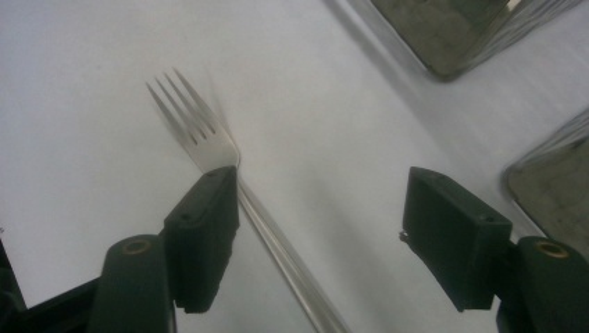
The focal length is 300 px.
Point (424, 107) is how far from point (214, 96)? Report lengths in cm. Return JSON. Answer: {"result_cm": 12.1}
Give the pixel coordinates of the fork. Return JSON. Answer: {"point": [209, 142]}
